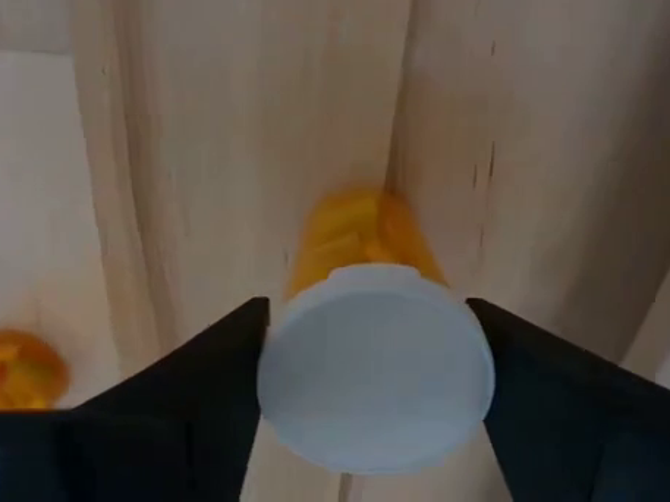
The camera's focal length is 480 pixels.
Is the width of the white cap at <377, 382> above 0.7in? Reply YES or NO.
YES.

